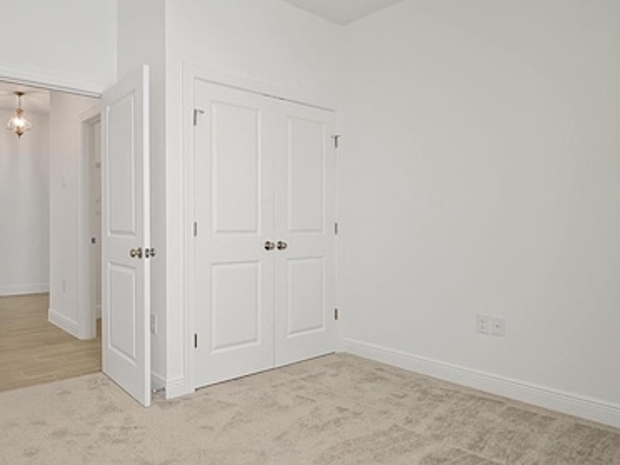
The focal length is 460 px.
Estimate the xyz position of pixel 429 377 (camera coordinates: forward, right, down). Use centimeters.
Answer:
(361, 82, 105)

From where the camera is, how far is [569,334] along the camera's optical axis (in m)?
3.09

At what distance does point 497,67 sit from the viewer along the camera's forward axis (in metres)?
3.33

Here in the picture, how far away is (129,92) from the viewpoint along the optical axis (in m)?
2.83

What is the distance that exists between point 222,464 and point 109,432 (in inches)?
27.0

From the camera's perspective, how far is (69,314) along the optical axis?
4556 millimetres

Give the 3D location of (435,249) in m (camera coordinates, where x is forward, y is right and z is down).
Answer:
(3.64, 0.88, 0.12)

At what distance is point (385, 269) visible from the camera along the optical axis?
3932 mm

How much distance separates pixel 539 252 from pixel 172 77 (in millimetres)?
2561

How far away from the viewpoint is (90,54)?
10.4ft

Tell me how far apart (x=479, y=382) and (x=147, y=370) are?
7.26 ft

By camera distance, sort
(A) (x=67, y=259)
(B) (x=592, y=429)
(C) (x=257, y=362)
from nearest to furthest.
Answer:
(B) (x=592, y=429) < (C) (x=257, y=362) < (A) (x=67, y=259)

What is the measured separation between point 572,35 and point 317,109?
1.74 metres

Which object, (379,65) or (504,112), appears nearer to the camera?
(504,112)

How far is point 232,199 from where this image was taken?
330 cm

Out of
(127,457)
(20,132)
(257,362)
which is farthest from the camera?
(20,132)

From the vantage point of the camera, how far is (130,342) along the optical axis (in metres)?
2.85

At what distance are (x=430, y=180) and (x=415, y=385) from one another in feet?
4.82

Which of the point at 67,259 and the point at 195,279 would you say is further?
the point at 67,259

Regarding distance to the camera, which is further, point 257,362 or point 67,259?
point 67,259

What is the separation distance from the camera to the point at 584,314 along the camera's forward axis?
3038 mm

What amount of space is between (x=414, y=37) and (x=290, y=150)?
1.27m

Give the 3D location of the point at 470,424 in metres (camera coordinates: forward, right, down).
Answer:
(2.79, 0.85, 1.05)
